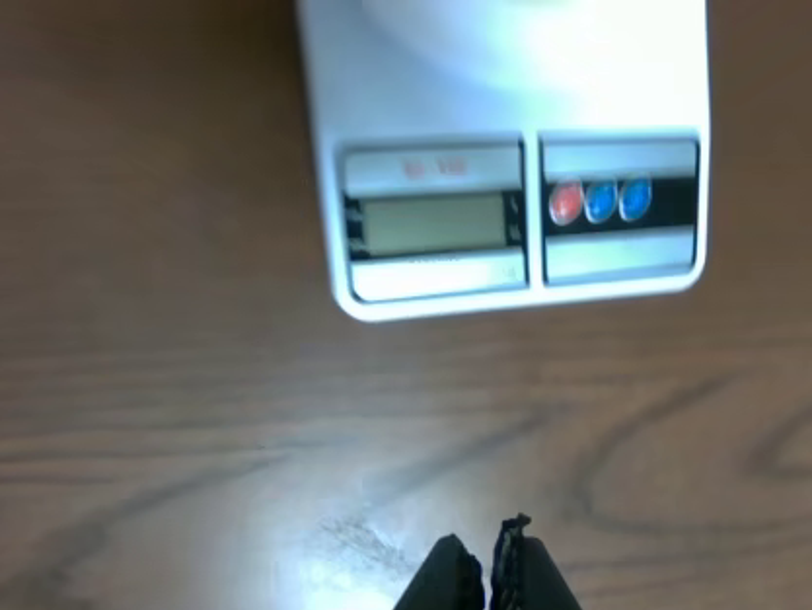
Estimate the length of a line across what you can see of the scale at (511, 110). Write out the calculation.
Real span ~ 15.2 cm
Edges: (315, 161), (708, 147)
Apparent span = sqrt((708 - 315)**2 + (161 - 147)**2) = 393 px
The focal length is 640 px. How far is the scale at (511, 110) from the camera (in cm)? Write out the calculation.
Distance = focal length * real span / apparent span = 640 * 15.2 / 393 = 24.8 cm
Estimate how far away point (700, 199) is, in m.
0.26
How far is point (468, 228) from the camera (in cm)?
23.4
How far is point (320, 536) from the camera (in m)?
0.25
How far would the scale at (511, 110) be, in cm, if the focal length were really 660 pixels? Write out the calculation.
Distance = focal length * real span / apparent span = 660 * 15.2 / 393 = 25.5 cm
